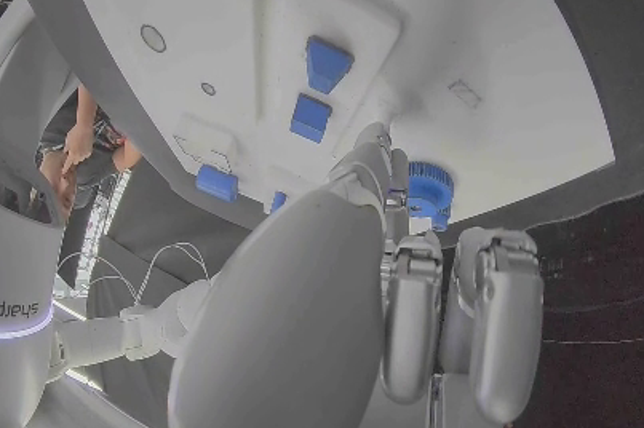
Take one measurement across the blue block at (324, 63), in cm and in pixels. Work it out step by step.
Actual size ≈ 2.3 cm
Edge pixels: (312, 88), (333, 45)
Size in the image = √((333 − 312)² + (88 − 45)²) = 48 px
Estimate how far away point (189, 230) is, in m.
1.08
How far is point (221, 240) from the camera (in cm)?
113.6
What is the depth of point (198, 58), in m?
0.12
